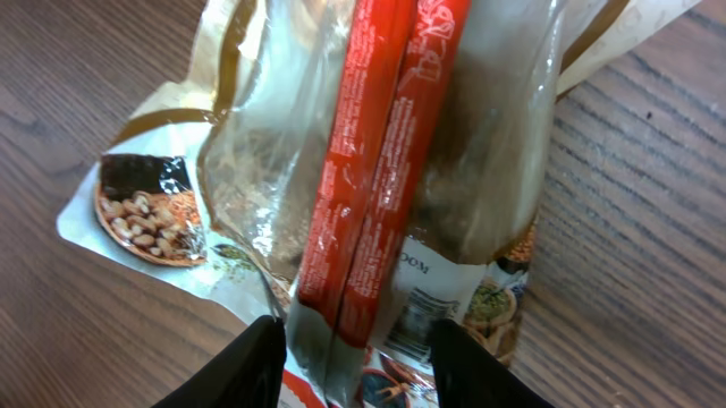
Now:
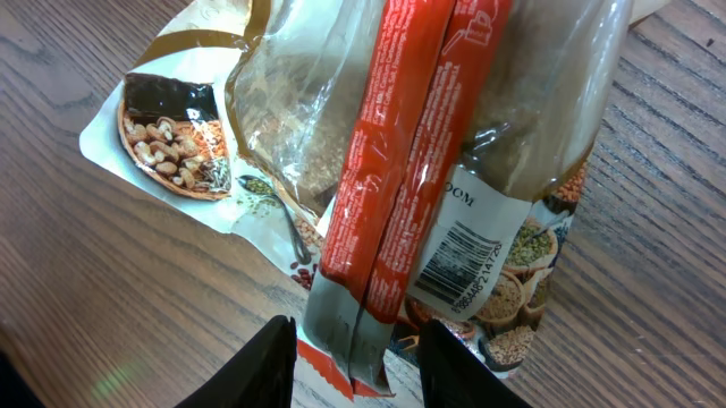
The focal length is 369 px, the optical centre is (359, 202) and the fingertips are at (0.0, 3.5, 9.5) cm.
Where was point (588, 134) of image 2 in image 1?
[531, 202]
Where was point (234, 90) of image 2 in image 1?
[205, 164]
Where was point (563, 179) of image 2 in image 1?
[513, 243]
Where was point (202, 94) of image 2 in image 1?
[176, 167]
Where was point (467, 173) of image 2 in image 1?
[420, 244]
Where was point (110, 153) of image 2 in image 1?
[89, 231]
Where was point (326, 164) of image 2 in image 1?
[293, 235]
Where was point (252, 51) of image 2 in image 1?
[221, 125]
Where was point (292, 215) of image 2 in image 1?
[267, 278]
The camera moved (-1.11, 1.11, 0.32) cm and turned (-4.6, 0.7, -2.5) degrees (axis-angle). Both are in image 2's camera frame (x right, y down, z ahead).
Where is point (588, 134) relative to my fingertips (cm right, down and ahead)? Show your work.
Match in image 1: (531, 202)
Lens distortion: small
Without the rotation = (531, 202) rotated by (4.6, -0.7, 2.5) degrees = (526, 180)
Parallax in x = 526 - 588 = -62 px
Pixels from centre = 526 - 359 = 167 px
Depth = (focal length * move right - pixels from centre * move ahead) / parallax = (369 * (-1.11) - 167 * 0.32) / (-62) = (-409.59 - 53.44) / (-62) = -463.03 / (-62) = 7.5 cm
Right of the camera = (x - centre x) * depth / focal length = (588 - 359) * 7.5 / 369 = 4.7 cm
Down from the camera = (y - centre y) * depth / focal length = (134 - 202) * 7.5 / 369 = -1.4 cm
Offset = (right, down, depth) - fingertips = (4.7, -1.4, 7.5) - (0.0, 3.5, 9.5) = (4.7, -4.9, -2.0) cm
Between the fingers? no
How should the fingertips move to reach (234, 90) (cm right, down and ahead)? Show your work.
Match in image 1: (205, 164)
Lens distortion: small
Without the rotation = (205, 164) rotated by (4.6, -0.7, 2.5) degrees = (200, 127)
Parallax in y = 127 - 90 = 37 px
Pixels from centre = 127 - 202 = -75 px
Depth = (focal length * move down - pixels from centre * move ahead) / parallax = (369 * 1.11 - (-75) * 0.32) / 37 = (409.59 - (-24)) / 37 = 433.59 / 37 = 11.7 cm
Right of the camera = (x - centre x) * depth / focal length = (234 - 359) * 11.7 / 369 = -4.0 cm
Down from the camera = (y - centre y) * depth / focal length = (90 - 202) * 11.7 / 369 = -3.6 cm
Offset = (right, down, depth) - fingertips = (-4.0, -3.6, 11.7) - (0.0, 3.5, 9.5) = (-4.0, -7.1, 2.2) cm
Between the fingers? no
